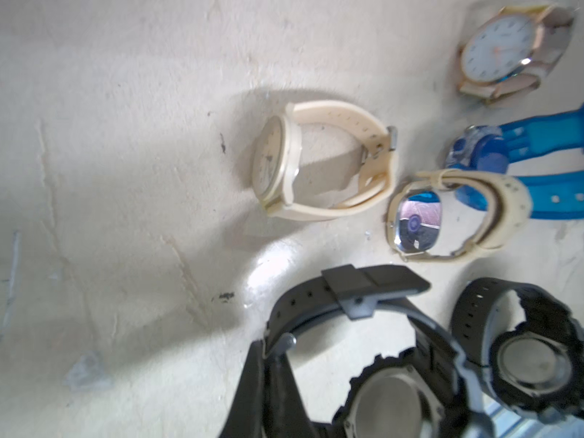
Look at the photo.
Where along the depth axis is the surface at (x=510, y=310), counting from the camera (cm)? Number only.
20.4
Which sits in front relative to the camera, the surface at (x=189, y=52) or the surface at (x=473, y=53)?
surface at (x=189, y=52)
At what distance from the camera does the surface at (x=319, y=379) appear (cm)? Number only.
14.3
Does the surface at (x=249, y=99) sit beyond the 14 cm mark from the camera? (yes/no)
no
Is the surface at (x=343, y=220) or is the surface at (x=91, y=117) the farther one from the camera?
surface at (x=343, y=220)
